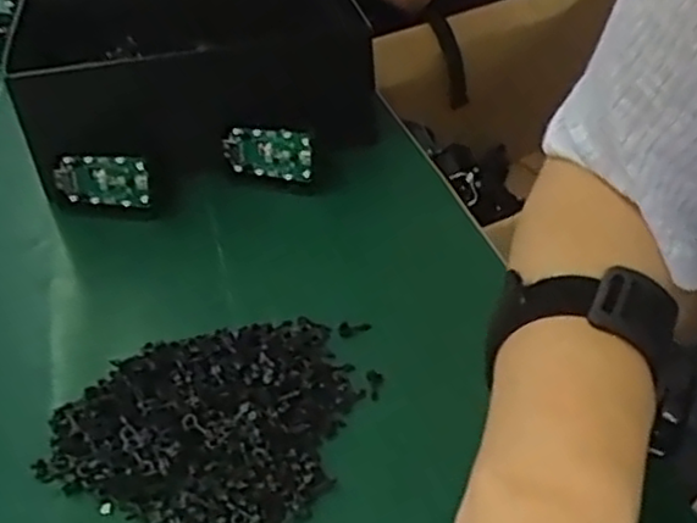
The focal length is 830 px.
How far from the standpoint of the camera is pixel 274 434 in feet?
1.180

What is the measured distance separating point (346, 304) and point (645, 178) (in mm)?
300

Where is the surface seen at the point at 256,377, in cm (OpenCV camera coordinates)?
(-4.2, 5.4, 38.7)

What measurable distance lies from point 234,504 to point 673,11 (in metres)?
0.247

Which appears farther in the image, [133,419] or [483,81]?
[483,81]

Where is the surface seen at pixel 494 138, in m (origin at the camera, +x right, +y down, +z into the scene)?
(0.196, -0.165, 1.100)

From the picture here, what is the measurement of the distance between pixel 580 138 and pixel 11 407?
0.459m

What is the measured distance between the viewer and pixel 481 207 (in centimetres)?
97.6

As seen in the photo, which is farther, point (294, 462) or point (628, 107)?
point (294, 462)

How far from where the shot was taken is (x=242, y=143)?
549 millimetres

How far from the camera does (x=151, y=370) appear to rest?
1.320 feet

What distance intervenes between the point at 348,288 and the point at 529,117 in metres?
0.632

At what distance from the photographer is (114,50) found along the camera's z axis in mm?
631

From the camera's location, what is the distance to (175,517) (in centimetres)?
33.7

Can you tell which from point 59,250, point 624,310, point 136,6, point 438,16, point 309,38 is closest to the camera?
point 624,310

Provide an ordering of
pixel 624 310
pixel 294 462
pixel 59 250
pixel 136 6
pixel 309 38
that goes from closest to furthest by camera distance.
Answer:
pixel 624 310, pixel 294 462, pixel 59 250, pixel 309 38, pixel 136 6

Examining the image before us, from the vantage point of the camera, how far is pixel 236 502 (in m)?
0.339

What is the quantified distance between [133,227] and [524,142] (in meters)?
0.722

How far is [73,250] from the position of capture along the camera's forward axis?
508mm

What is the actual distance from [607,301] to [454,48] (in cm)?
77.3

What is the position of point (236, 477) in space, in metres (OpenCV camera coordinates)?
(-0.047, 0.090, 0.346)

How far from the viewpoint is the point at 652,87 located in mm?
283

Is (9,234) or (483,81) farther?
(483,81)
